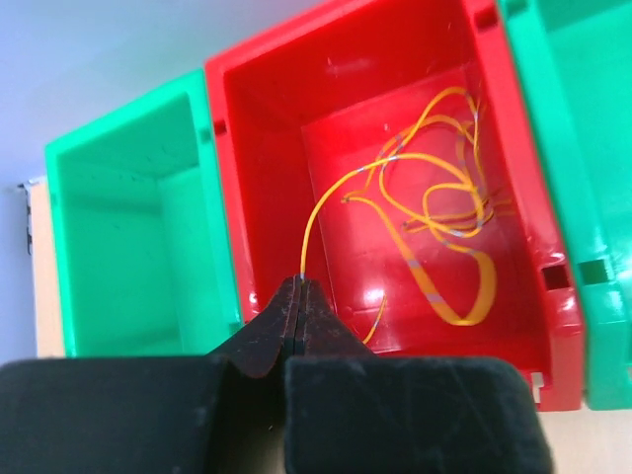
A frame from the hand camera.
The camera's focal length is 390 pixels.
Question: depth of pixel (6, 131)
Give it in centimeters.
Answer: Approximately 29.7 centimeters.

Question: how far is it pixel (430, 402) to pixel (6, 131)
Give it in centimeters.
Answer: It's about 37.9 centimeters.

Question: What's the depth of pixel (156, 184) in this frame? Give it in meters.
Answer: About 0.276 meters.

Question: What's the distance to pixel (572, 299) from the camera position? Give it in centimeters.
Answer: 11.0 centimeters, roughly.

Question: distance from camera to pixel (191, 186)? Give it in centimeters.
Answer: Roughly 26.6 centimeters.

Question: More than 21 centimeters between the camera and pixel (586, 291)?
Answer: no

